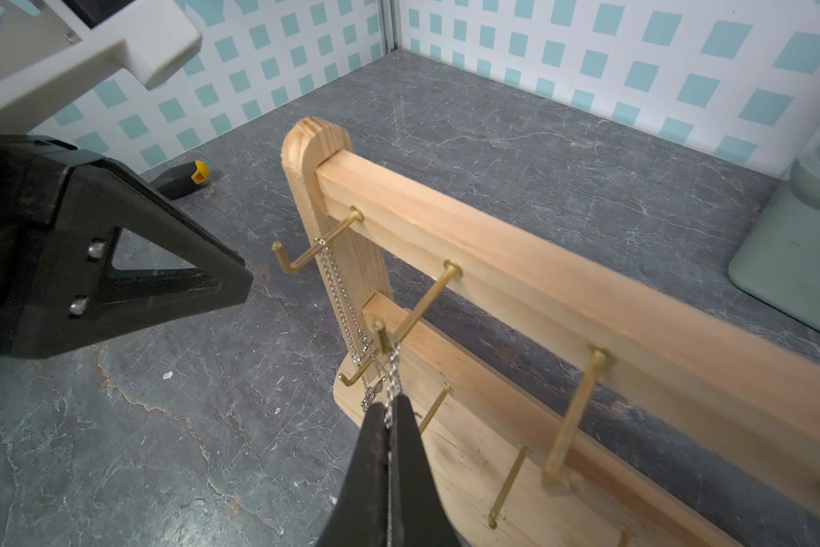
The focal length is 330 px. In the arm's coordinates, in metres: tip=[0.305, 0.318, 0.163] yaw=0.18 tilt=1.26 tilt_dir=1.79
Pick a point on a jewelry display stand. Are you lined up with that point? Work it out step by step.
Jewelry display stand: at (510, 274)
Going straight down, the gripper lands at: (417, 520)
Gap right in the picture ≈ 0.037 m
Gap up in the picture ≈ 0.025 m
Picture right, in the arm's axes = (cos(yaw), sin(yaw)) = (cos(0.18), sin(0.18)) = (0.984, 0.179)
Picture up, in the arm's axes = (-sin(yaw), cos(yaw)) = (-0.179, 0.984)
Move = gap right * picture right + gap up * picture up = 0.037 * (0.984, 0.179) + 0.025 * (-0.179, 0.984) = (0.032, 0.031) m
New position = tip + move = (0.305, 0.318) + (0.032, 0.031) = (0.337, 0.349) m
Length of the move = sqrt(0.032^2 + 0.031^2) = 0.045 m
Lined up (within 0.02 m)? 0.045 >= 0.02, so no
